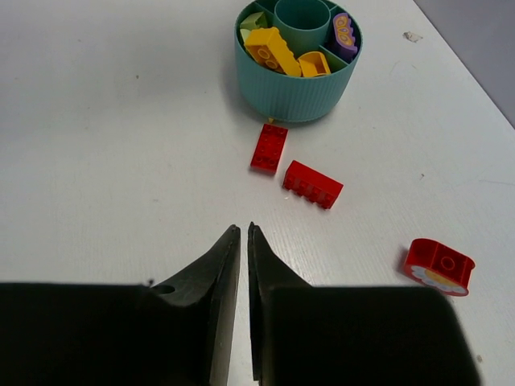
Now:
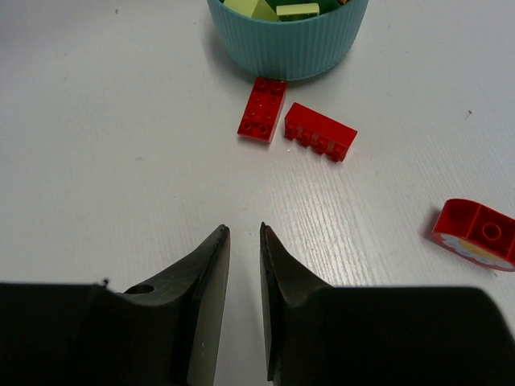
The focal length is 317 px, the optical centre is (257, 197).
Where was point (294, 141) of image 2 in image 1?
[290, 191]
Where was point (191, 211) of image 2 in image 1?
[202, 246]
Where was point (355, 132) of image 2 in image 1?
[341, 185]
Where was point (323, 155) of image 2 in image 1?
[315, 203]
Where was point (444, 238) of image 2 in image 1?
[413, 269]
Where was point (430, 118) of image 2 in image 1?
[395, 178]
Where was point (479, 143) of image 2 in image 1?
[431, 198]
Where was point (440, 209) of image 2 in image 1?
[408, 248]
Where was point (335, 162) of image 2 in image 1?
[324, 209]
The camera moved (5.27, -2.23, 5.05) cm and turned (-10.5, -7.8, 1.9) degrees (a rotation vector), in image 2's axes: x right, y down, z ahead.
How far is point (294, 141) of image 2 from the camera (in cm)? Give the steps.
In image 1: (290, 191)
Lens distortion: small
Corrected for the turn = (290, 191) rotated by (10.5, 7.8, -1.9) degrees = (335, 129)
Parallax in x = 335 - 294 = 41 px
Pixels from centre = 335 - 257 = 78 px
Depth = (focal length × move right - pixels from centre × move ahead) / parallax = (317 × 5.27 - 78 × 5.05) / 41 = (1670.59 - 393.9) / 41 = 1276.69 / 41 = 31.1 cm
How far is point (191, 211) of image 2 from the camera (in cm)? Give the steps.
In image 1: (202, 246)
Lens distortion: small
Corrected for the turn = (202, 246) rotated by (10.5, 7.8, -1.9) degrees = (247, 188)
Parallax in x = 247 - 191 = 56 px
Pixels from centre = 247 - 257 = -10 px
Depth = (focal length × move right - pixels from centre × move ahead) / parallax = (317 × 5.27 - (-10) × 5.05) / 56 = (1670.59 - (-50.5)) / 56 = 1721.09 / 56 = 30.7 cm
